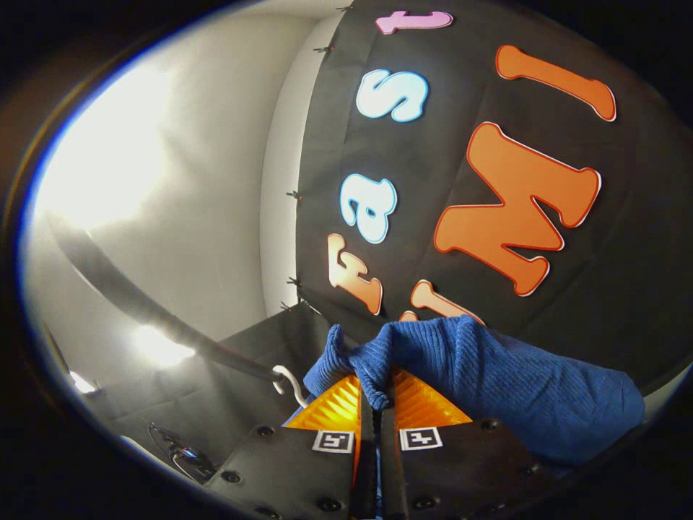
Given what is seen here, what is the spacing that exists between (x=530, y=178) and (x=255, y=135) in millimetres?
1384

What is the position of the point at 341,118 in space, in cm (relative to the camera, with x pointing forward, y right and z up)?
(70.3, -3.4, 58.7)

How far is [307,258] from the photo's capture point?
3.805ft

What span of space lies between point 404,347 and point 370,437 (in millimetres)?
84

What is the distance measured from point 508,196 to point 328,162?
672 millimetres

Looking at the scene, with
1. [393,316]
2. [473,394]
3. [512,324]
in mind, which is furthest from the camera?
[393,316]

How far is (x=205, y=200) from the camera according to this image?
46.22 inches

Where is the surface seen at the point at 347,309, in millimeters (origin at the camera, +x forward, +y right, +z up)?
(978, 2, -241)

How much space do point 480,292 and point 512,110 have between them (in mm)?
519

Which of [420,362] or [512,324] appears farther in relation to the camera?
[512,324]

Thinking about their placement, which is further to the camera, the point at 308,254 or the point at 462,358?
the point at 308,254

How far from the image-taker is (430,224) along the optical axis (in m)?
0.583

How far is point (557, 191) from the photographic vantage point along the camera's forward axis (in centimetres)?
29.8

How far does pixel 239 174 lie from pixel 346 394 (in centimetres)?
148.4

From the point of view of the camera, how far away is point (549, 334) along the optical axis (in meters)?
0.405

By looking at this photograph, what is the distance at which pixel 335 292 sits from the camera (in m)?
1.048

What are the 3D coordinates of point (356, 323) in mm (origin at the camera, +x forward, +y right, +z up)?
(903, 36, -292)

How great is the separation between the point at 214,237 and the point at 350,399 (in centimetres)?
157.7

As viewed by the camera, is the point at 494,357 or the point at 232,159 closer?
the point at 494,357

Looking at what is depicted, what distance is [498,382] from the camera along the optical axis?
10.3 centimetres

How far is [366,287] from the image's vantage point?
2.855 feet

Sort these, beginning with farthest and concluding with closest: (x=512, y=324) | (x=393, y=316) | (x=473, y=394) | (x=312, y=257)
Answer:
(x=312, y=257), (x=393, y=316), (x=512, y=324), (x=473, y=394)

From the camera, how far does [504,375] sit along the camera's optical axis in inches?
4.10
